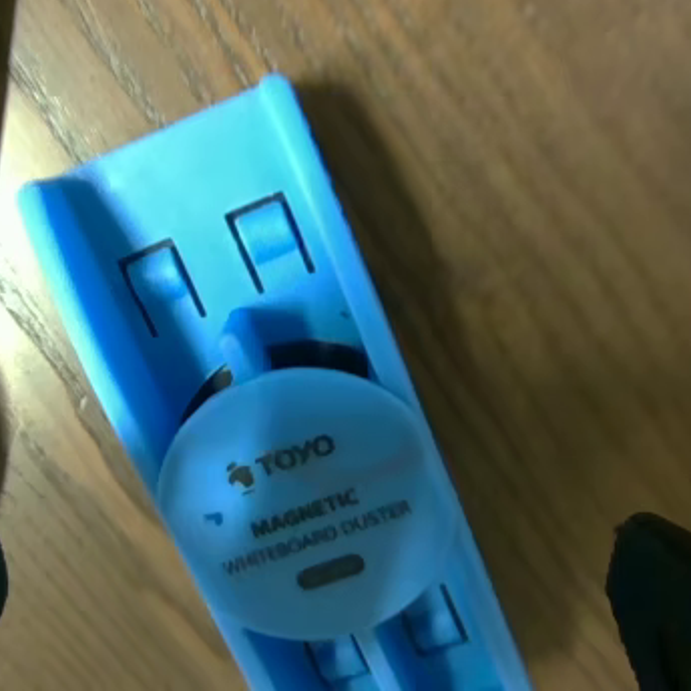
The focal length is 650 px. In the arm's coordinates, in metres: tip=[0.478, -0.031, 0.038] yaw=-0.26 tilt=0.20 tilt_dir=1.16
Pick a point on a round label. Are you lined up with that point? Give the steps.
Round label: pixel (306, 509)
Spot straight below the gripper: (293, 499)
Offset right in the image ≈ 0.002 m
Offset up in the image ≈ -0.001 m
Image right, in the arm's axes = (cos(yaw), sin(yaw)) = (cos(-0.26), sin(-0.26)) = (0.966, -0.257)
Image up, in the arm's axes = (-sin(yaw), cos(yaw)) = (0.257, 0.966)
Move = offset right × image right + offset up × image up = 0.002 × (0.966, -0.257) + (-0.001) × (0.257, 0.966) = (0.002, -0.001) m
New position = tip + move = (0.478, -0.031) + (0.002, -0.001) = (0.480, -0.032) m
Length of the move = √(0.002² + (-0.001)²) = 0.002 m
Lined up (within 0.02 m)? 0.002 < 0.02, so yes
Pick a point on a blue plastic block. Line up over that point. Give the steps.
Blue plastic block: pixel (219, 310)
Spot straight below the gripper: (293, 499)
Offset right in the image ≈ -0.013 m
Offset up in the image ≈ 0.031 m
Image right, in the arm's axes = (cos(yaw), sin(yaw)) = (cos(-0.26), sin(-0.26)) = (0.966, -0.257)
Image up, in the arm's axes = (-sin(yaw), cos(yaw)) = (0.257, 0.966)
Move = offset right × image right + offset up × image up = -0.013 × (0.966, -0.257) + 0.031 × (0.257, 0.966) = (-0.005, 0.033) m
New position = tip + move = (0.478, -0.031) + (-0.005, 0.033) = (0.473, 0.002) m
Length of the move = √((-0.005)² + 0.033²) = 0.033 m
Already lined up (within 0.02 m)? 0.033 ≥ 0.02, so no
